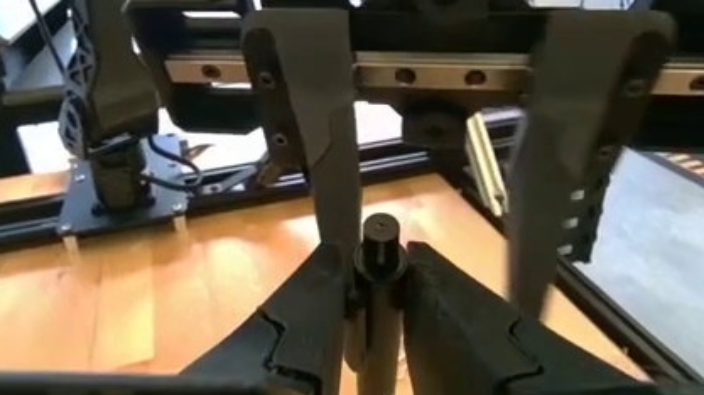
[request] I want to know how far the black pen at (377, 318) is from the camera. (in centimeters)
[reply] 10.8 cm
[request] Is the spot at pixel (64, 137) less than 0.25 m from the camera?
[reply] No
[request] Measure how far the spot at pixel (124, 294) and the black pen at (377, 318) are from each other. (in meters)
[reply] 0.420 m
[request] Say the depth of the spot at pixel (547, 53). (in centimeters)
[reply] 13.6 cm
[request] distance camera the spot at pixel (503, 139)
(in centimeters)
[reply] 68.5 cm
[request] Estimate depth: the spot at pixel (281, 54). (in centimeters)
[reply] 14.3 cm
